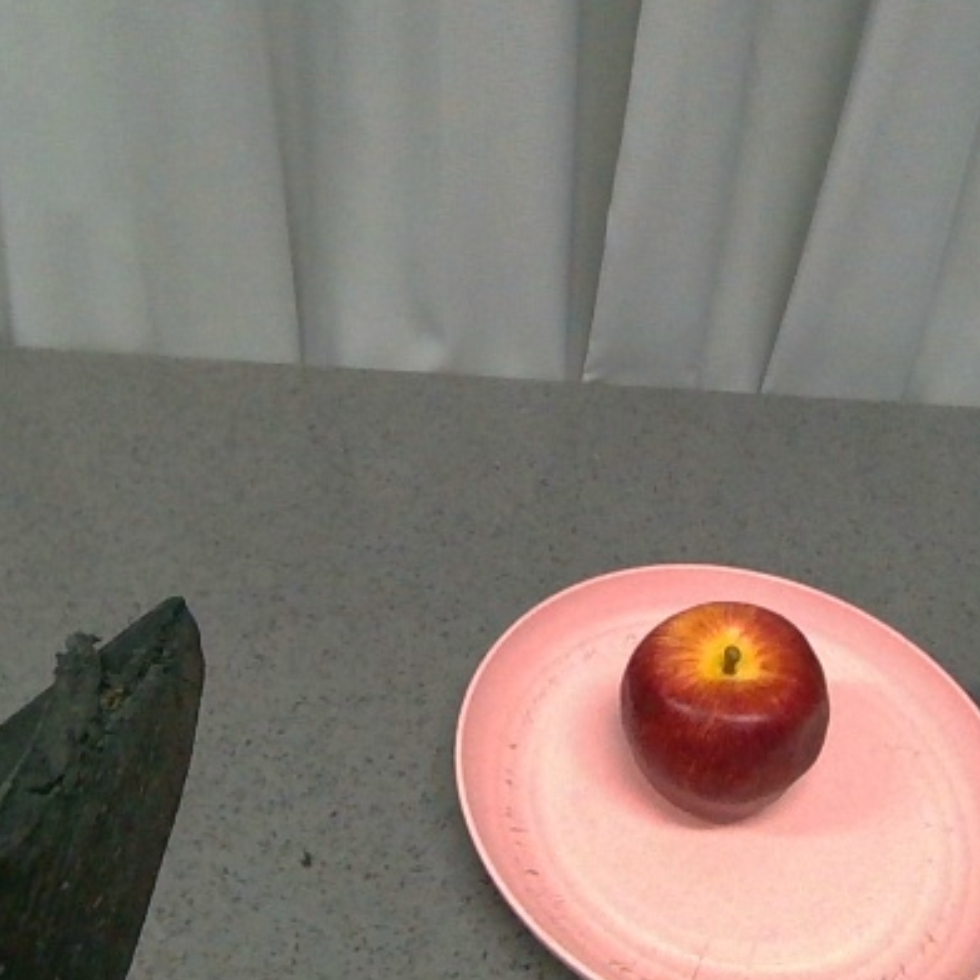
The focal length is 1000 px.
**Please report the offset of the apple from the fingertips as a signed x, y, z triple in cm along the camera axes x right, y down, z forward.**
6.9, 7.0, 27.3

